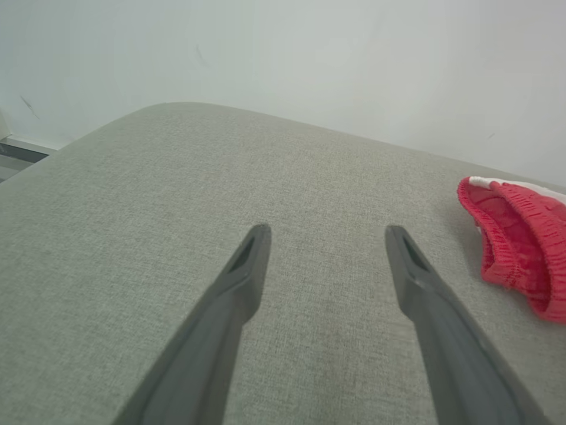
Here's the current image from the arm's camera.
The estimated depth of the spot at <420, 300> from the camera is 74 millimetres.
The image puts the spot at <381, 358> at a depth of 151 millimetres.
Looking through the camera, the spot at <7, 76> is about 715 millimetres away.
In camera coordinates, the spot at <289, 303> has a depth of 175 millimetres.
